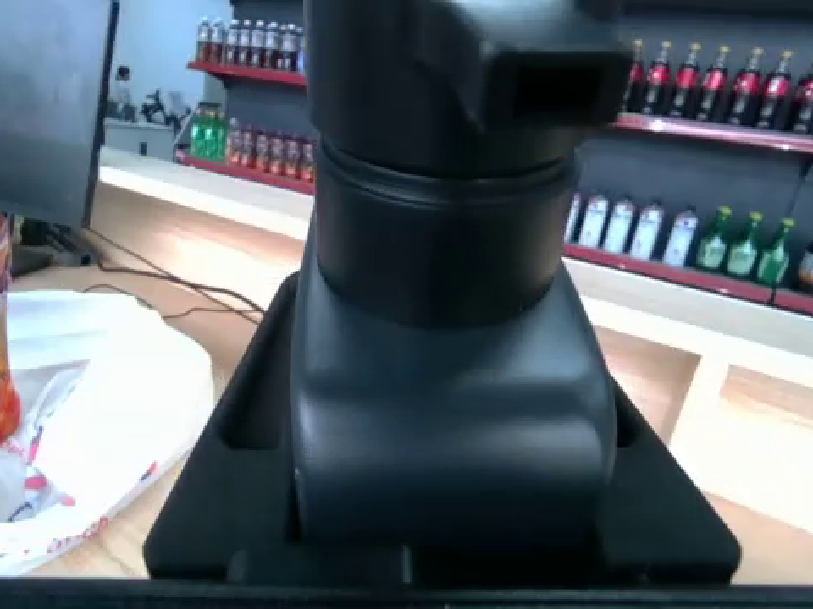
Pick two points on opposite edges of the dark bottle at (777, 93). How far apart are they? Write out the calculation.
Actual span ≈ 20.8 cm
Endpoints: (771, 128), (785, 51)
Apparent span = √((785 − 771)² + (128 − 51)²) = 78 px
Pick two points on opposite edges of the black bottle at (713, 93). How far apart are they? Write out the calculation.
Actual span ≈ 20.9 cm
Endpoints: (708, 120), (723, 46)
Apparent span = √((723 − 708)² + (120 − 46)²) = 76 px
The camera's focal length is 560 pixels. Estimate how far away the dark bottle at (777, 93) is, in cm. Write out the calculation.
Distance = focal length × actual span ÷ apparent span = 560 × 20.8 ÷ 78 = 149.3 cm
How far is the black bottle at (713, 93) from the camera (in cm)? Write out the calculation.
Distance = focal length × actual span ÷ apparent span = 560 × 20.9 ÷ 76 = 154.0 cm
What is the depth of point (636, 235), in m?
1.647
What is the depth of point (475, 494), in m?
0.065
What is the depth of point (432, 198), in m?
0.062
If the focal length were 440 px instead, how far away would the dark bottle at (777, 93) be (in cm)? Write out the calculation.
Distance = focal length × actual span ÷ apparent span = 440 × 20.8 ÷ 78 = 117.3 cm
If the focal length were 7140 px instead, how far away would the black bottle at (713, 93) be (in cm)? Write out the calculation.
Distance = focal length × actual span ÷ apparent span = 7140 × 20.9 ÷ 76 = 1963.5 cm
